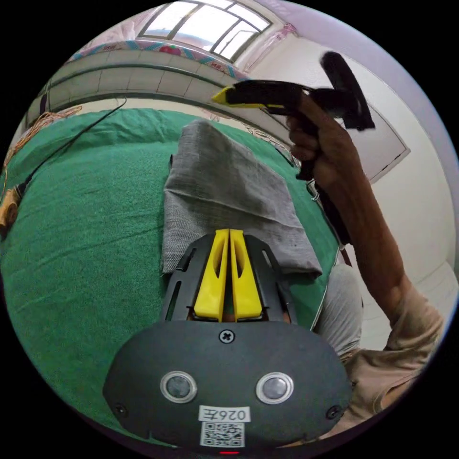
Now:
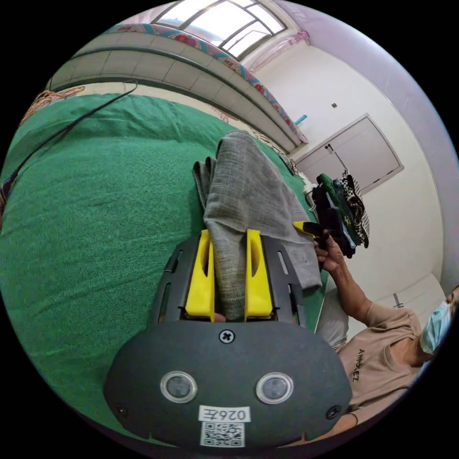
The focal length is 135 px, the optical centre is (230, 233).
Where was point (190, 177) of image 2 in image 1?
[165, 168]
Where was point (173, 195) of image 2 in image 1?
[148, 182]
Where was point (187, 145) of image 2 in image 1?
[169, 144]
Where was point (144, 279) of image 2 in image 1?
[114, 242]
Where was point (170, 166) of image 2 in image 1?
[149, 161]
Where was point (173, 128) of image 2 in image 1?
[157, 132]
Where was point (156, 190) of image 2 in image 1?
[134, 179]
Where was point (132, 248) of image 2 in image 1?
[110, 220]
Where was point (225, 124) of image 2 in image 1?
[212, 122]
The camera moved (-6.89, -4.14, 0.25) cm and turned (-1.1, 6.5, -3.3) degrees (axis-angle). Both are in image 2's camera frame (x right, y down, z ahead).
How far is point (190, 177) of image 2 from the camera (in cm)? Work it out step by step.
In image 1: (165, 168)
Lens distortion: too large to triangulate
Depth by eye ~ 18.9 cm
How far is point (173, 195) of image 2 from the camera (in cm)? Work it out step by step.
In image 1: (148, 182)
Lens distortion: too large to triangulate
Depth by eye ~ 15.8 cm
